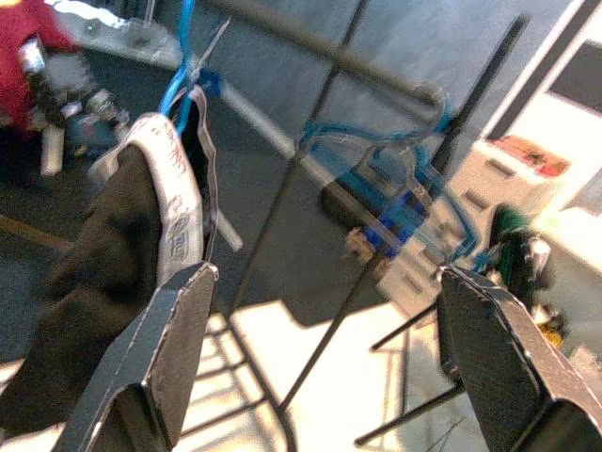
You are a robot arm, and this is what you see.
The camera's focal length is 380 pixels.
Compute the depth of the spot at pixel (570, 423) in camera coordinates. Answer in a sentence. Along the camera's viewing axis, the spot at pixel (570, 423) is 6.4 cm out.
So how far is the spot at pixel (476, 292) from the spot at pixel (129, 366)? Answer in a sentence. Going straight from the spot at pixel (476, 292) to the spot at pixel (129, 366) covers 7.7 cm.
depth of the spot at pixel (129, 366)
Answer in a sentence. In camera coordinates, the spot at pixel (129, 366) has a depth of 6.9 cm.
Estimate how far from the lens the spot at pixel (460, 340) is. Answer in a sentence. The distance between the camera and the spot at pixel (460, 340) comes out to 9.7 cm.
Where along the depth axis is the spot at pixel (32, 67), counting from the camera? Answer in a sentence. Relative to the camera, the spot at pixel (32, 67) sits at a depth of 99.2 cm.
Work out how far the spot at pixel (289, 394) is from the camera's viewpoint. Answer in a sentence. The estimated depth of the spot at pixel (289, 394) from the camera is 96.5 cm.
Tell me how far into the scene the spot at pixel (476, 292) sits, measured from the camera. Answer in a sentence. From where the picture was taken, the spot at pixel (476, 292) is about 9.3 cm away.
